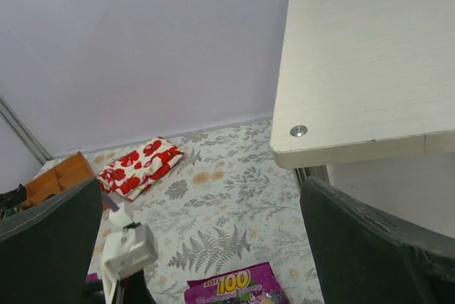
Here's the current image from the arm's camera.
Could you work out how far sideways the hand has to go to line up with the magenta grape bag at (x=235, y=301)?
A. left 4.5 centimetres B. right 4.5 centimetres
B. right 4.5 centimetres
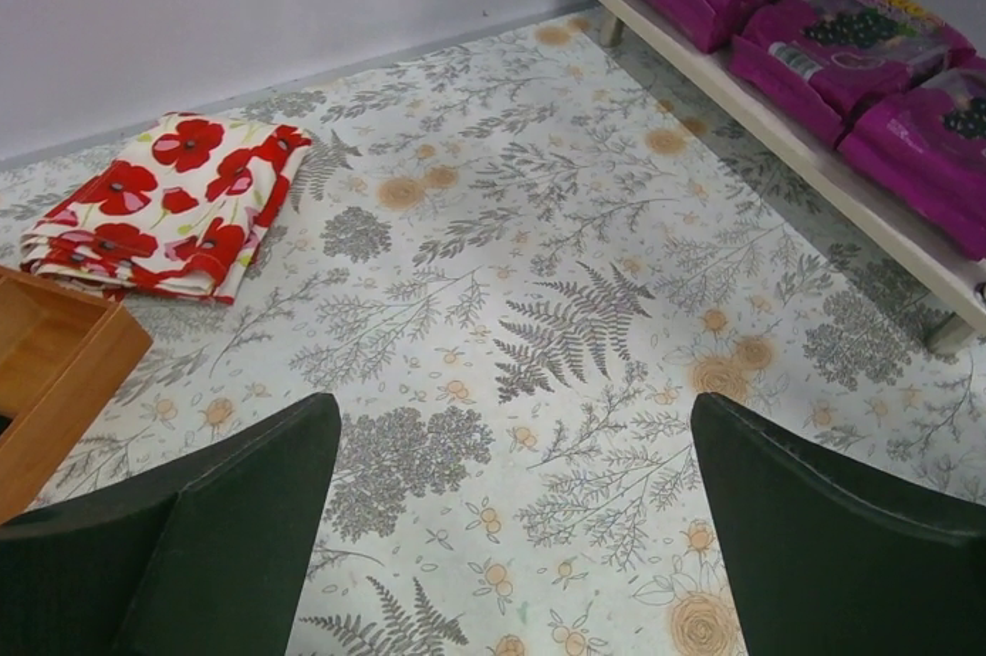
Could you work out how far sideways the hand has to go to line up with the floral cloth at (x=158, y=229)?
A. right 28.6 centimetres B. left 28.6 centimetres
B. left 28.6 centimetres
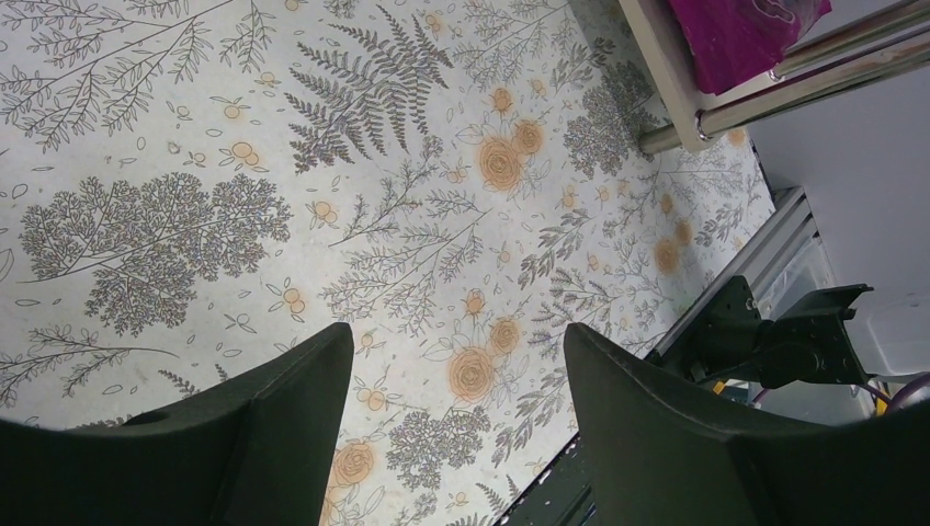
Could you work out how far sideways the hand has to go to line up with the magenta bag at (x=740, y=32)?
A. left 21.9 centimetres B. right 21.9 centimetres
B. right 21.9 centimetres
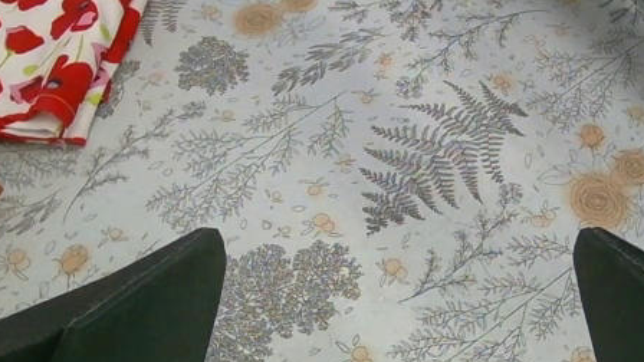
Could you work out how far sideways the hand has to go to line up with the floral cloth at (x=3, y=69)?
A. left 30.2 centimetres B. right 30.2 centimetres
A. left 30.2 centimetres
